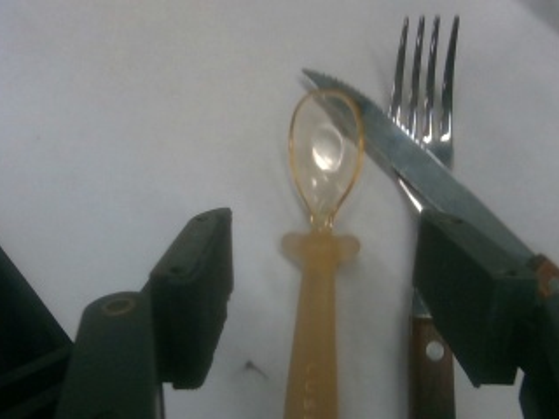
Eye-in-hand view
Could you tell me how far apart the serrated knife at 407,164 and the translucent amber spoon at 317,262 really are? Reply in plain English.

About 4.9 centimetres apart.

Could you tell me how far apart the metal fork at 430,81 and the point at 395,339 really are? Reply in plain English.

About 9.8 centimetres apart.

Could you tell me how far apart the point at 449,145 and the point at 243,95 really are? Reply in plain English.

About 8.3 centimetres apart.

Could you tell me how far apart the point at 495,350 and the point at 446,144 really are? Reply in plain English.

About 9.2 centimetres apart.

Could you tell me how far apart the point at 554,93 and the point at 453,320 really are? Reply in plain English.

About 11.5 centimetres apart.

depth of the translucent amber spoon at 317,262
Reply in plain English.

Close to 13.0 centimetres.

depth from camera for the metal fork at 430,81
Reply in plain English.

The depth is 14.5 centimetres.

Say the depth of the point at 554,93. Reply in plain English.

14.1 centimetres.

